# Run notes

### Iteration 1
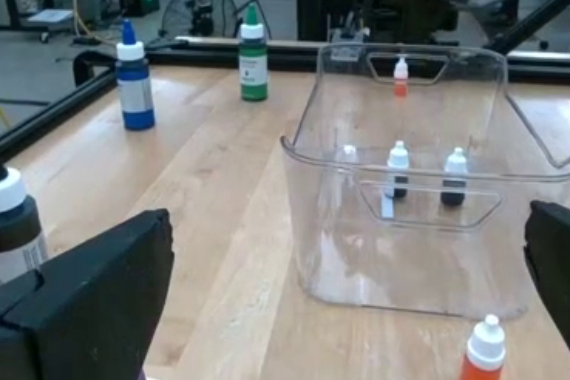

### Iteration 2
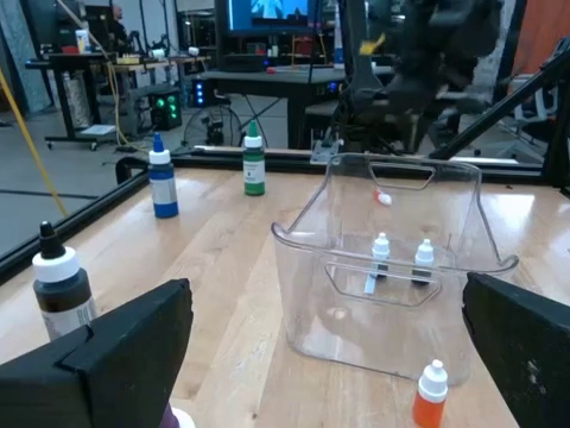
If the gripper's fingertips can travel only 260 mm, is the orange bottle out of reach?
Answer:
No
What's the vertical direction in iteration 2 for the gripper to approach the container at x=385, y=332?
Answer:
down
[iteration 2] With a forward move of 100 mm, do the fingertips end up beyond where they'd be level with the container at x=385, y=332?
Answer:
No
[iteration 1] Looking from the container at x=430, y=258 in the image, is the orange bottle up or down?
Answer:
down
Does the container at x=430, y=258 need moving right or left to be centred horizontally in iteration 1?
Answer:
left
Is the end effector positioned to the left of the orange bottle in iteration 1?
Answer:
Yes
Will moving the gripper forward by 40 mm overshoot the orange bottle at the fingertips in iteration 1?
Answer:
No
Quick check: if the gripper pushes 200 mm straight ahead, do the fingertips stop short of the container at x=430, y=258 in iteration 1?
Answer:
No
